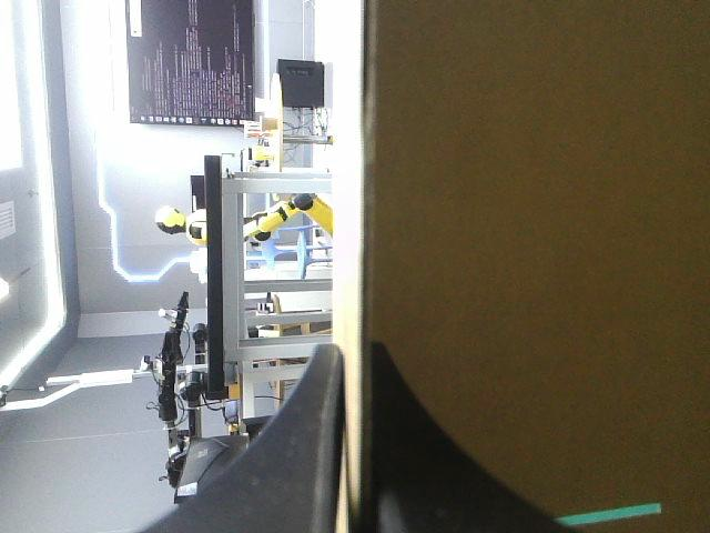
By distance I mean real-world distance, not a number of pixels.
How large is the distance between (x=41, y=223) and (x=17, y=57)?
1331 mm

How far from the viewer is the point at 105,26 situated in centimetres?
463.6

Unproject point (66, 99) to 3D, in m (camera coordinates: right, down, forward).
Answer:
(-2.418, -1.190, 4.710)

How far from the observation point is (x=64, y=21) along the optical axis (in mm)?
4584

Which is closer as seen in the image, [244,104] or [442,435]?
[442,435]

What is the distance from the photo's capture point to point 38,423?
395.7 cm

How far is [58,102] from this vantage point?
4.627m

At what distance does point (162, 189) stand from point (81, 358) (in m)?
1.642

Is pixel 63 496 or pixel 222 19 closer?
pixel 63 496

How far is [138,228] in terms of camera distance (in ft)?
16.526

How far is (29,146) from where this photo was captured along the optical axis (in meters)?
4.477

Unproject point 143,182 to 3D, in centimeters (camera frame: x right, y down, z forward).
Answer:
(-186.1, -51.0, 496.0)

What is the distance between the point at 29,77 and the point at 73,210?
1152 mm

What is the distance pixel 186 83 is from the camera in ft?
15.780

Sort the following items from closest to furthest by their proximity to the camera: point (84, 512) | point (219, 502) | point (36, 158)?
point (219, 502) < point (84, 512) < point (36, 158)

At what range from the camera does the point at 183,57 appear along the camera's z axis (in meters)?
4.758

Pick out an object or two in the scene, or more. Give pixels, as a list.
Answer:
- board (534, 221)

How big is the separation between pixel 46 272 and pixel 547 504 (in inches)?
208.86
